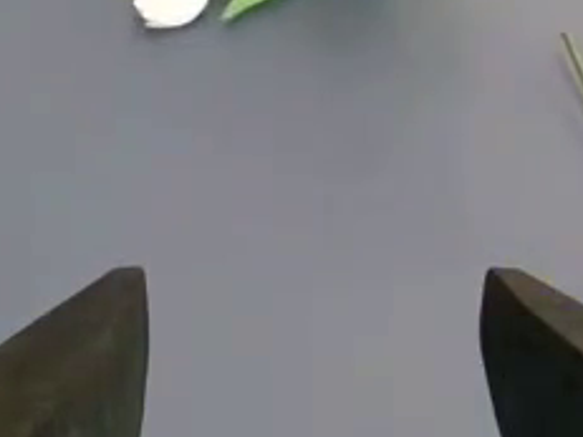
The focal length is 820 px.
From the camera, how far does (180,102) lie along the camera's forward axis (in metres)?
0.462

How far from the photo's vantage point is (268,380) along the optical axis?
1.195 ft

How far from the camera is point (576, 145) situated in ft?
1.467

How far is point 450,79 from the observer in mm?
475

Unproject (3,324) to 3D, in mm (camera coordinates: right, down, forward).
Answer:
(-135, 49, 377)

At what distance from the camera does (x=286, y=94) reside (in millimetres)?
467

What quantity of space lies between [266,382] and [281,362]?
1.2 cm

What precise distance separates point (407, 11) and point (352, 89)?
0.259 feet

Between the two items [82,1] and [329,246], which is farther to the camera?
[82,1]

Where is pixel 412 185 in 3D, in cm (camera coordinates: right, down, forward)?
(6.2, -1.8, 43.0)

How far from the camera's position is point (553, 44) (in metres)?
0.493

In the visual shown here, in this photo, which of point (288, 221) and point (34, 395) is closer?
point (34, 395)

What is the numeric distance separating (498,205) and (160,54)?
216 millimetres

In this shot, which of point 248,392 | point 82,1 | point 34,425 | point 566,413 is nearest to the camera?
point 34,425

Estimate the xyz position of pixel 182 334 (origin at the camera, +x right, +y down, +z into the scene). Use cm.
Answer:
(-5.0, 5.3, 37.6)

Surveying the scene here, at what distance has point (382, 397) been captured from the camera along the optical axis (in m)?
0.361

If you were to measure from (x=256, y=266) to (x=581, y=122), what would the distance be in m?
0.201

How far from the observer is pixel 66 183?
0.427 metres

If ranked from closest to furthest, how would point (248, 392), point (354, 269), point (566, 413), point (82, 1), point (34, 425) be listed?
point (34, 425) < point (566, 413) < point (248, 392) < point (354, 269) < point (82, 1)

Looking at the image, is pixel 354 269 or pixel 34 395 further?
pixel 354 269

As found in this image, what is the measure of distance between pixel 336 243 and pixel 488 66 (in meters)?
0.157

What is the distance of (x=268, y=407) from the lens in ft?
1.169

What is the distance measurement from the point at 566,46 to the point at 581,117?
6.0cm
